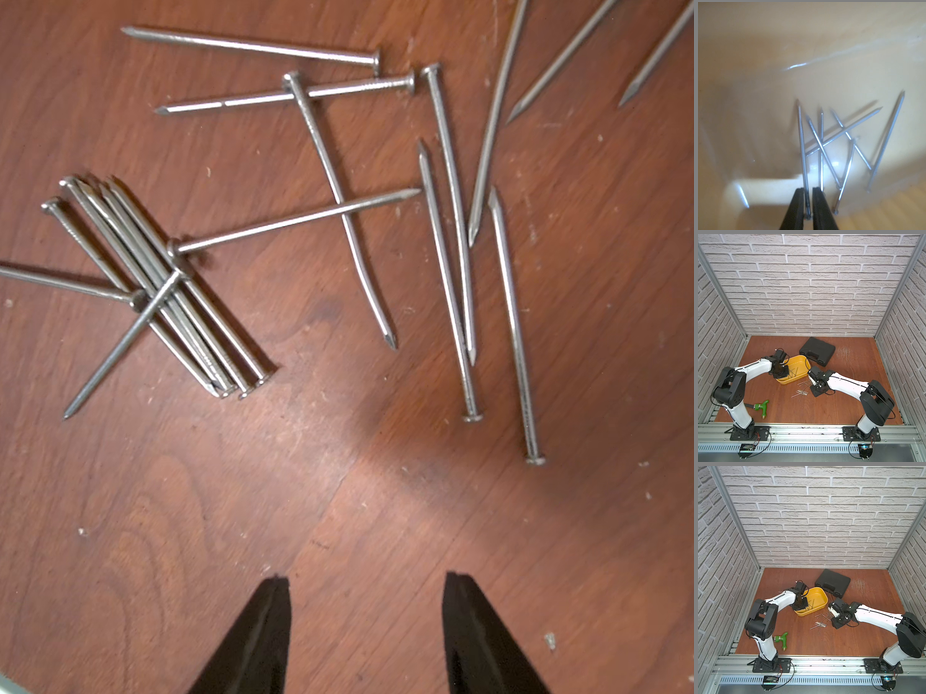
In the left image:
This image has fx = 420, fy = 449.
how far up or down should you move the gripper, in its own frame, to line up on the nails near <164, 287> (cm)? Answer: up: 5.1 cm
tcp to the nails near <164, 287> along the approach axis, how far
Give it in cm. Answer: 6.0 cm
gripper has to go left to reach the nails near <164, 287>? Yes or no? Answer: yes
